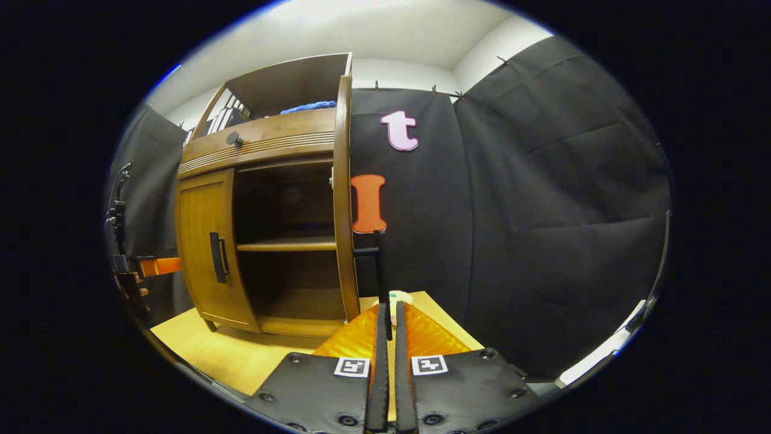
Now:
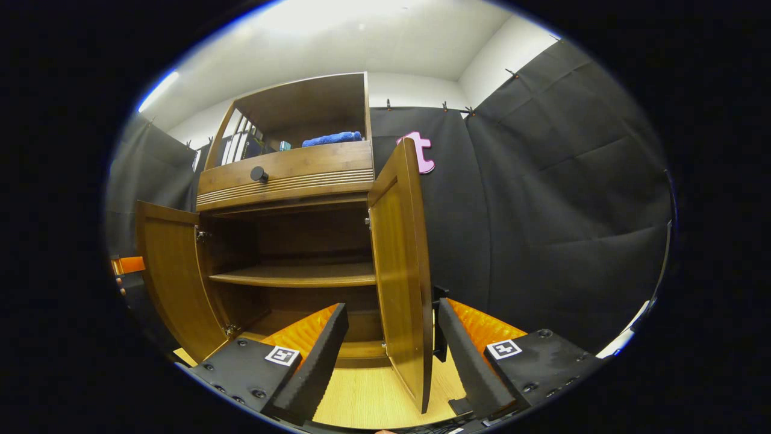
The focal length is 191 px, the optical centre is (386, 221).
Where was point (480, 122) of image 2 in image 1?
[469, 106]
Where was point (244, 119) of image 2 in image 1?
[233, 98]
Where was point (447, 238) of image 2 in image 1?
[427, 218]
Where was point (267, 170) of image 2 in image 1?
[242, 136]
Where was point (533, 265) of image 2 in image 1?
[518, 249]
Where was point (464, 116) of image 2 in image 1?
[453, 99]
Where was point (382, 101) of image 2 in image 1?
[370, 83]
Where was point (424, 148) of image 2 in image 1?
[408, 126]
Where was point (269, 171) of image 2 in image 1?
[244, 136]
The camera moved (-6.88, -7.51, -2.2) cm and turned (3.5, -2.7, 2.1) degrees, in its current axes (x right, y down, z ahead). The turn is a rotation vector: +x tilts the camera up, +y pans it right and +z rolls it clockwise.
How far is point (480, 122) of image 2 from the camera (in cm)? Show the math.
Same point in image 1: (469, 106)
Lens distortion: too large to triangulate
Depth ≈ 102.3 cm
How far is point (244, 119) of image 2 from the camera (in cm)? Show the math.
Same point in image 1: (233, 98)
Lens distortion: too large to triangulate
Depth ≈ 58.2 cm
